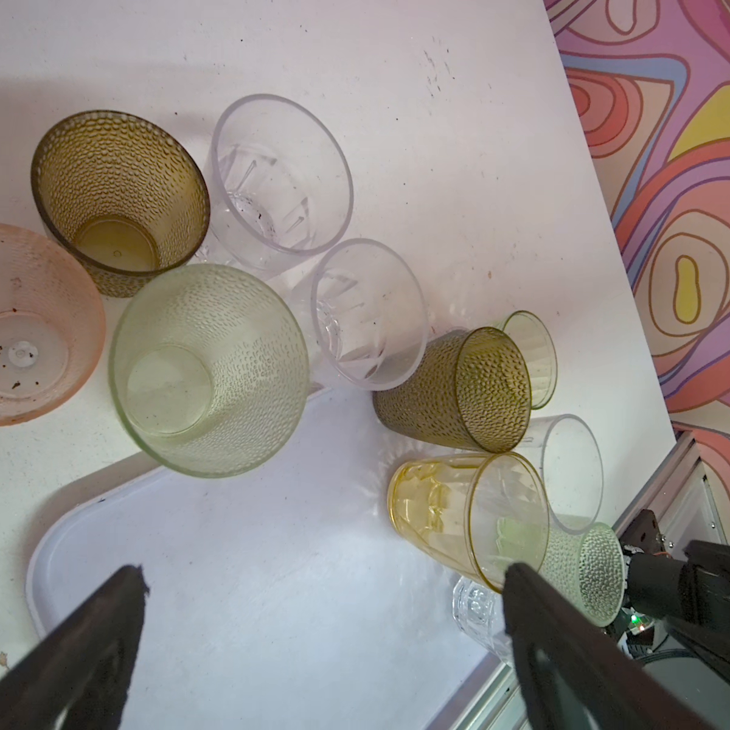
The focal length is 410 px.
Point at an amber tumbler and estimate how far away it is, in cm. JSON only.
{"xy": [460, 404], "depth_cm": 24.9}
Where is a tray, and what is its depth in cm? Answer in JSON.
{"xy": [302, 629], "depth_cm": 27.9}
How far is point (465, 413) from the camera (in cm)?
25.1
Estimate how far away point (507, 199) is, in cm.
47.5
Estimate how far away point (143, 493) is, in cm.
24.0
